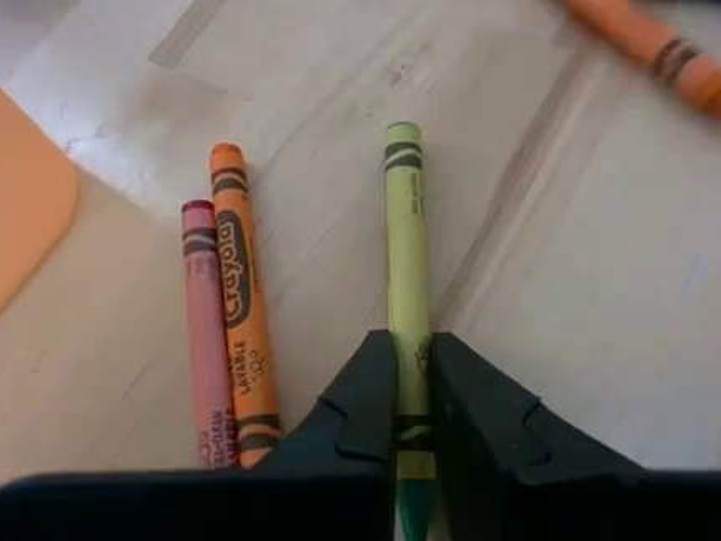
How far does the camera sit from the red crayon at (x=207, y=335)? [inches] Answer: approximately 4.5 in
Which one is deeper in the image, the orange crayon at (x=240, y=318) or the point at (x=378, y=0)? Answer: the point at (x=378, y=0)
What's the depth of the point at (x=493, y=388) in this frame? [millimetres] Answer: approximately 80 mm
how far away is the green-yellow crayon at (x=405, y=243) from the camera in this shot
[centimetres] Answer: approximately 11.0 cm
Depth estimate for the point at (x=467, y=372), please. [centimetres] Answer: approximately 8.6 cm
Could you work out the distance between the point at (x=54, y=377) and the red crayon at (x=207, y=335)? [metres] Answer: approximately 0.041 m
